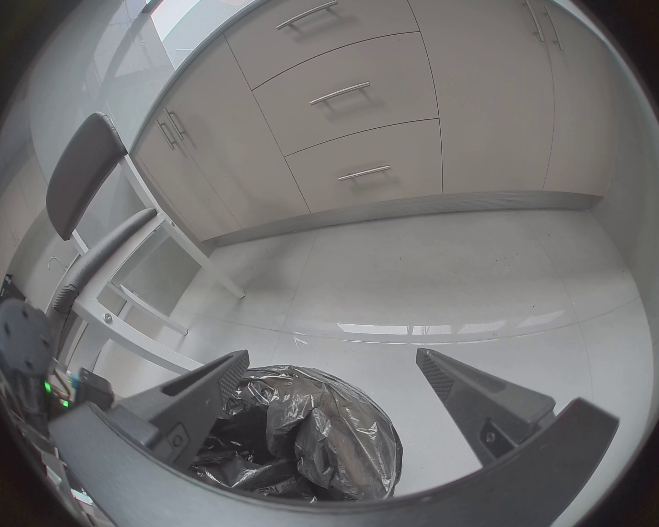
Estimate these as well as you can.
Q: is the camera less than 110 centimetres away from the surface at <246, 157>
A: yes
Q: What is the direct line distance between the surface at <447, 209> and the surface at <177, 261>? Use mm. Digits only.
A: 1312
